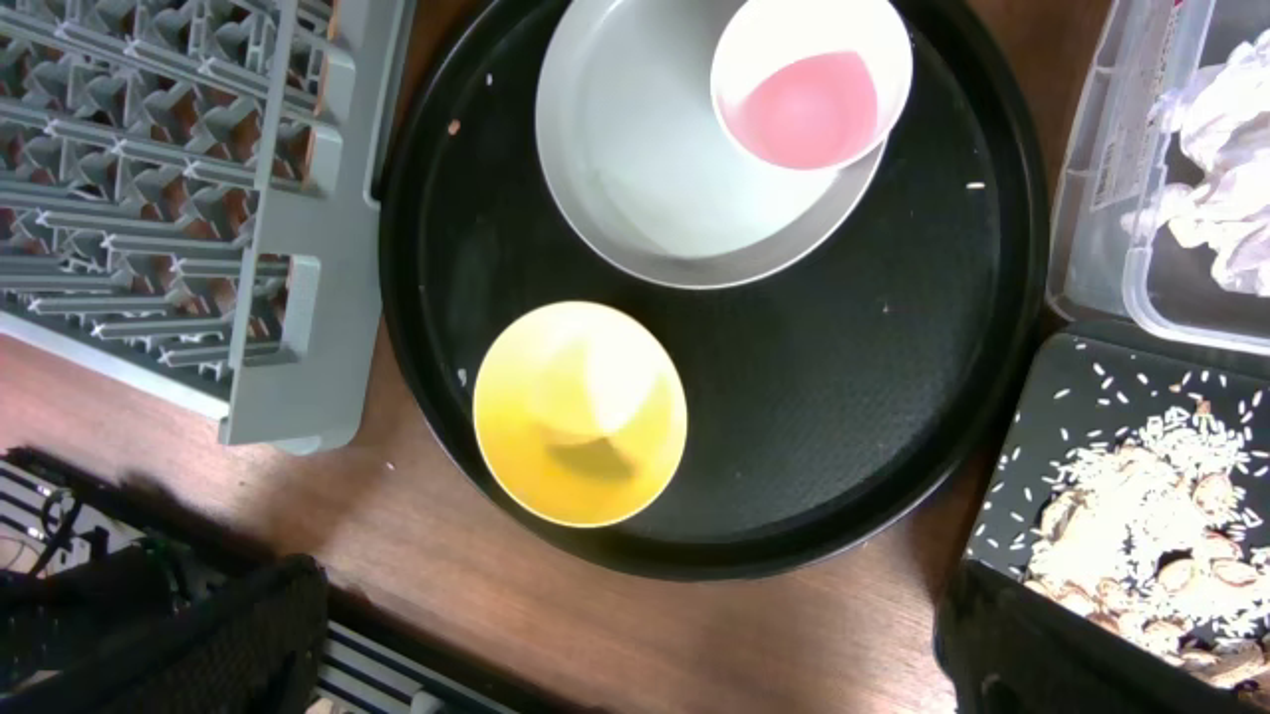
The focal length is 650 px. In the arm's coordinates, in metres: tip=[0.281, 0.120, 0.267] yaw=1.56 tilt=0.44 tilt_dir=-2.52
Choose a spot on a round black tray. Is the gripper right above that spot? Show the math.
Round black tray: at (848, 359)
Spot straight below the gripper: (765, 382)
Error right in the picture ≈ 0.044 m
Error up in the picture ≈ 0.013 m
Picture right, in the arm's axes = (cos(yaw), sin(yaw)) = (cos(1.56), sin(1.56)) = (0.011, 1.000)
Picture up, in the arm's axes = (-sin(yaw), cos(yaw)) = (-1.000, 0.011)
Move = error right · picture right + error up · picture up = 0.044 · (0.011, 1.000) + 0.013 · (-1.000, 0.011) = (-0.013, 0.044) m
Target = tip + move = (0.281, 0.120) + (-0.013, 0.044) = (0.268, 0.164) m
Length of the move = √((-0.013)² + 0.044²) = 0.046 m
Lined up (within 0.02 m)? 0.046 ≥ 0.02, so no
